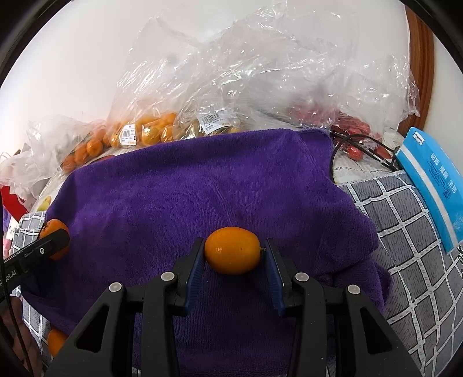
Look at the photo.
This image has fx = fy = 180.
**Determine the physical width of the orange seen at 232,249. (Unit: centimetres)**
3.4 cm.

**Estimate depth: the purple towel seen at 135,211. (Unit: centimetres)**
16.6 cm.

**Of the orange seen at 232,249 and the fruit seen at 94,146, which has the smaller depth?**
The orange.

